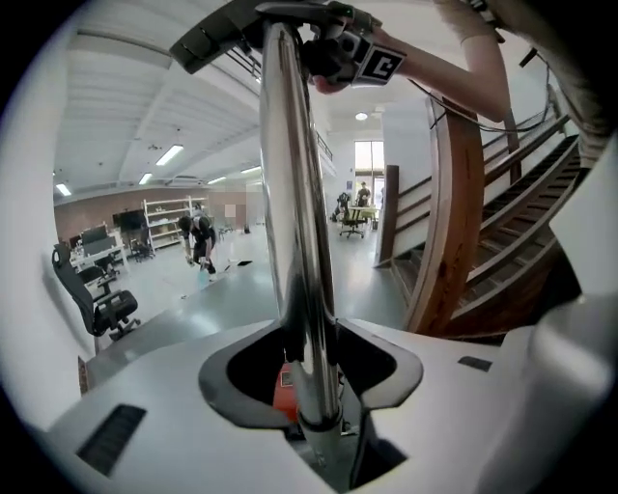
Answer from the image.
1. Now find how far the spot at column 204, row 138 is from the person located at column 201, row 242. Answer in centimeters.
Straight line: 258.0 cm.
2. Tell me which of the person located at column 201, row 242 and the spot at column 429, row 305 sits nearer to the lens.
The spot at column 429, row 305 is closest.
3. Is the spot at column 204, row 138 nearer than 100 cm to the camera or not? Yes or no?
no
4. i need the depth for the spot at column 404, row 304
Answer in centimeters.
I'd say 105.8 cm.
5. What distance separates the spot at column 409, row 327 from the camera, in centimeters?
The spot at column 409, row 327 sits about 59.0 cm away.
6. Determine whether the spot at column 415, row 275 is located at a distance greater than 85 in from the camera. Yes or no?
no
